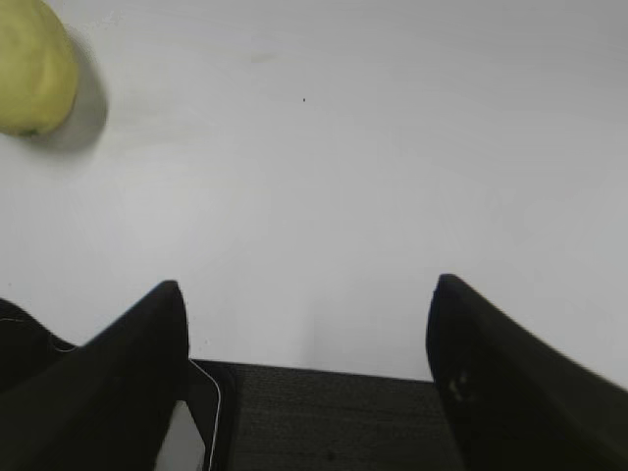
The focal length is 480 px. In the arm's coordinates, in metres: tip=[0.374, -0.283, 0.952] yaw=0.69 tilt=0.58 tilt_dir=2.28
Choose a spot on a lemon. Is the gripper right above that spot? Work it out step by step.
Lemon: at (34, 64)
Going straight down, the gripper lands at: (309, 303)
Offset right in the picture ≈ -0.143 m
Offset up in the picture ≈ 0.124 m
Picture right, in the arm's axes = (cos(yaw), sin(yaw)) = (cos(0.69), sin(0.69)) = (0.771, 0.637)
Picture up, in the arm's axes = (-sin(yaw), cos(yaw)) = (-0.637, 0.771)
Move = offset right × picture right + offset up × picture up = -0.143 × (0.771, 0.637) + 0.124 × (-0.637, 0.771) = (-0.189, 0.005) m
Target = tip + move = (0.374, -0.283) + (-0.189, 0.005) = (0.185, -0.278) m
Distance to move = √((-0.189)² + 0.005²) = 0.189 m
Lined up (within 0.02 m)? 0.189 ≥ 0.02, so no
